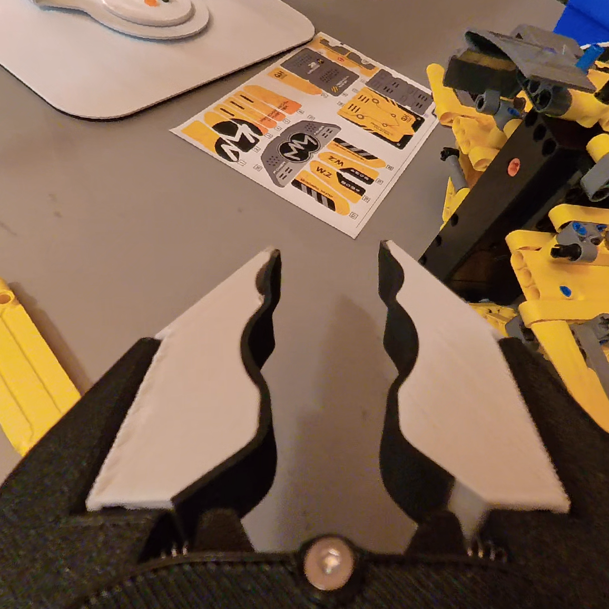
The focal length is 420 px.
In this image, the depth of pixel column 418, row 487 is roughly 7.0 cm.
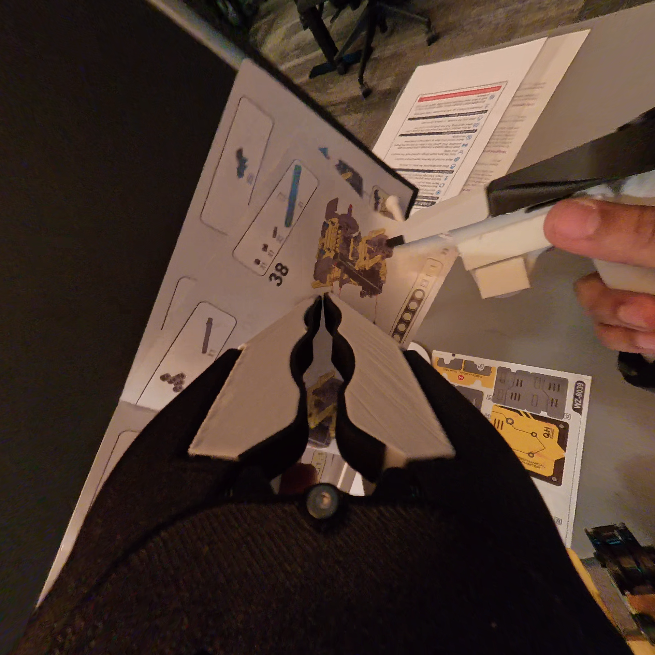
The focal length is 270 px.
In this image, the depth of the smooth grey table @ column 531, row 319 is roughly 26.2 cm.
